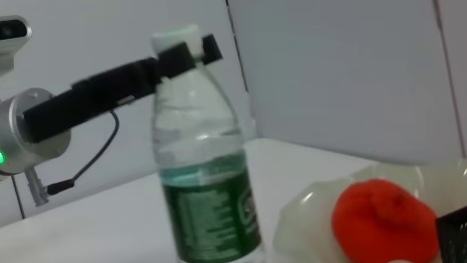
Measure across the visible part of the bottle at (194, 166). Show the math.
Actual size ≈ 6.2 cm
Edges: (159, 174), (244, 155)
Size in the image = √((244 - 159)² + (174 - 155)²) = 87 px
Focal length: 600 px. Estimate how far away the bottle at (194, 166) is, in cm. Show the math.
Depth = focal length · actual size / size in the image = 600 · 6.2 / 87 = 42.8 cm
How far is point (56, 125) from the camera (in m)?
0.439
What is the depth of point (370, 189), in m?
0.500
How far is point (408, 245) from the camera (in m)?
0.473
